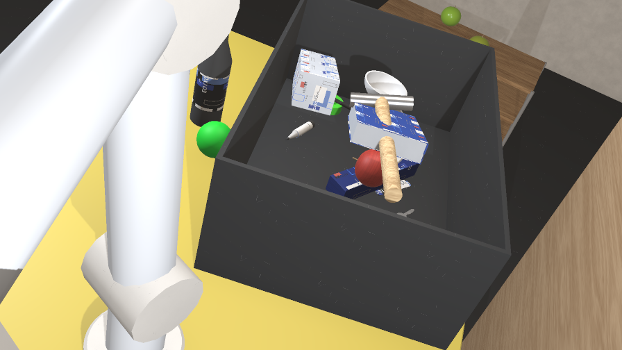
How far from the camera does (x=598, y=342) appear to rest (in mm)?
1017

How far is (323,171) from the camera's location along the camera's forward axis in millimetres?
1179

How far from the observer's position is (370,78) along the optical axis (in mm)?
1177

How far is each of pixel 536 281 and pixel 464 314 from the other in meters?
0.630

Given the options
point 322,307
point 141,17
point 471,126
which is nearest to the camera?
point 141,17

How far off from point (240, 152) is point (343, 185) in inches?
8.49

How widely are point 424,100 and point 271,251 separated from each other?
2.061 ft

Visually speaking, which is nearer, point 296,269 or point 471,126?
point 296,269

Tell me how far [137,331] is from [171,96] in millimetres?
293

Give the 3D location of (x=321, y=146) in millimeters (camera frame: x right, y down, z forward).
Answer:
(20, -56, 1234)

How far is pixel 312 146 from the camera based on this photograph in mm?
1227

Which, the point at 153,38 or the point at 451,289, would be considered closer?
the point at 153,38

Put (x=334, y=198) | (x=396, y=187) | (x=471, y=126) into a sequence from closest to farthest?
(x=334, y=198)
(x=396, y=187)
(x=471, y=126)

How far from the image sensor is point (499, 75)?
215.0 cm

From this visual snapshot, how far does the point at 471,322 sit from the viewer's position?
2.173m

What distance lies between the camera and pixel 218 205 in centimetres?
84.6

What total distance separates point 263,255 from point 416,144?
29.7cm

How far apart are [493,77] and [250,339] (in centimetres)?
66.2

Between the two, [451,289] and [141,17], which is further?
[451,289]

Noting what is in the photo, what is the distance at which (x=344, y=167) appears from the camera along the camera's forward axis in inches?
47.37

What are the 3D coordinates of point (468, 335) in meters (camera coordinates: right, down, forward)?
(0.465, 0.471, 1.828)

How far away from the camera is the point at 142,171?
53.8 centimetres

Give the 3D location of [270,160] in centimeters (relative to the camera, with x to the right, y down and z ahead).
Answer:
(-7.6, -2.8, 116.4)
